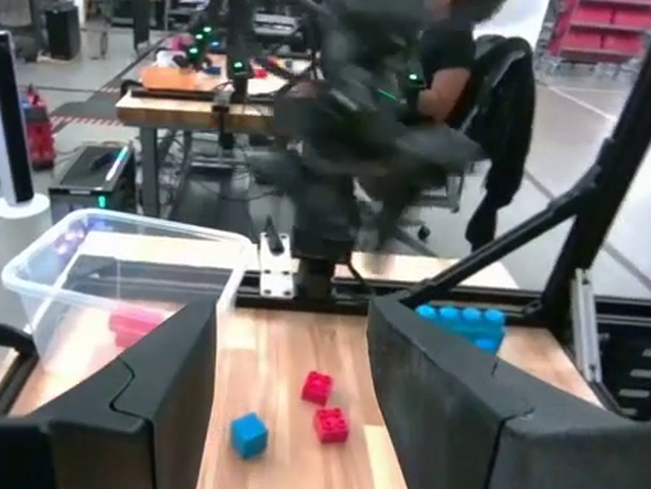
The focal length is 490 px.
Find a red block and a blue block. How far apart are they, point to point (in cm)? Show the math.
Red block: pixel (318, 383), depth: about 60.4 cm
Blue block: pixel (247, 428), depth: about 52.7 cm
Difference across the image: about 9.1 cm
Depth difference = 60.4 - 52.7 = 7.7 cm
Distance = sqrt(difference across the image^2 + depth difference^2) = sqrt(9.1^2 + 7.7^2) = 11.9 cm
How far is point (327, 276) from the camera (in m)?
0.745
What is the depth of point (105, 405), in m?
0.061
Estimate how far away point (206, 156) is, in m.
2.969
